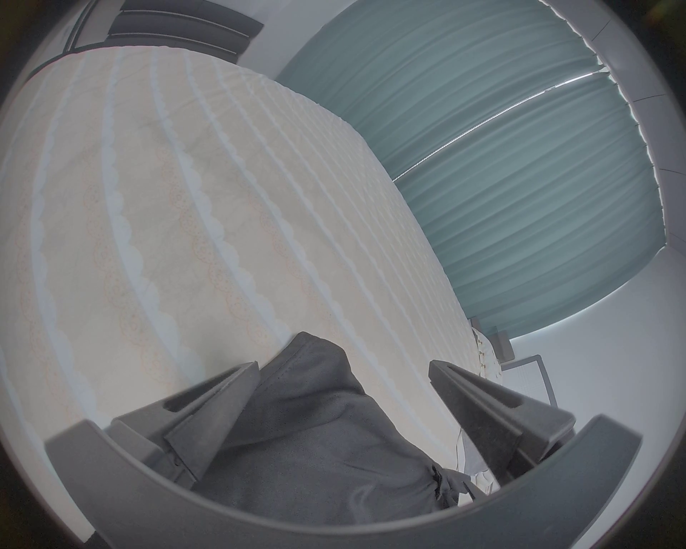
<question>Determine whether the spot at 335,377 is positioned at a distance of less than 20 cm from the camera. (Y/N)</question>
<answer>Y</answer>
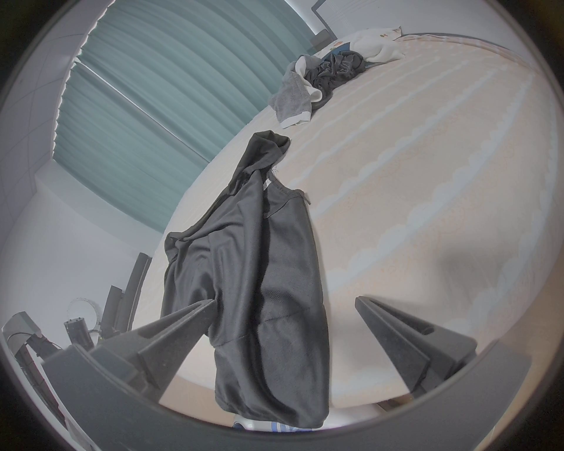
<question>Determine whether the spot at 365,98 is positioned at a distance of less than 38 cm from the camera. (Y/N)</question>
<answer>Y</answer>
